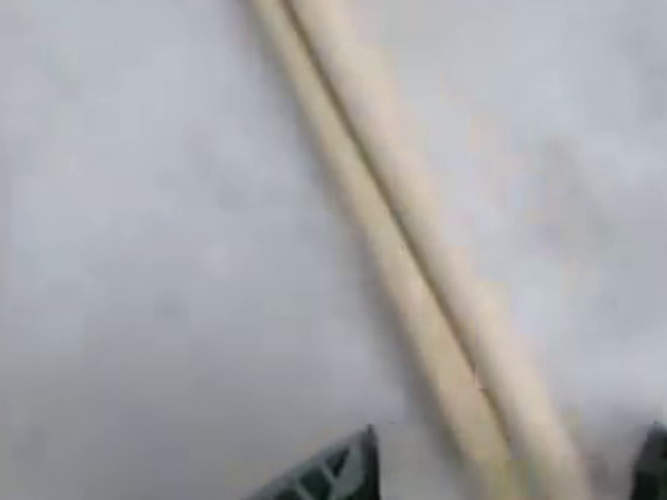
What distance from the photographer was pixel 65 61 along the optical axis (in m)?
0.12

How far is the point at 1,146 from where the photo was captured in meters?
0.13

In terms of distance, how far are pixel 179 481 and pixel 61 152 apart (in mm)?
49

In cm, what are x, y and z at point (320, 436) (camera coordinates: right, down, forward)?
(-0.2, 2.6, 14.0)

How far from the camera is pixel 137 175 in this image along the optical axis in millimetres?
128

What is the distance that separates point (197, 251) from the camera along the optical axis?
0.432ft

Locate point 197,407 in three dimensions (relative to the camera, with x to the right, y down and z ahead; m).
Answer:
(-0.019, 0.022, 0.140)

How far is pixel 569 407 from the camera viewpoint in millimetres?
135

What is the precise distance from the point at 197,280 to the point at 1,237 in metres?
0.03

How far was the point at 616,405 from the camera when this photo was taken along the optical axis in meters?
0.13

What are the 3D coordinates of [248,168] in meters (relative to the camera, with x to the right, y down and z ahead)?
(-0.010, -0.010, 0.127)

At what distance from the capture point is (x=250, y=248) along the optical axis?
5.15 inches

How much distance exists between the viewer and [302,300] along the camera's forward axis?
13.3cm

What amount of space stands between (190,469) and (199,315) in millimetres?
24

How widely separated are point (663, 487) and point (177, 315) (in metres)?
0.07

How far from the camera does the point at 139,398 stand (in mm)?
141
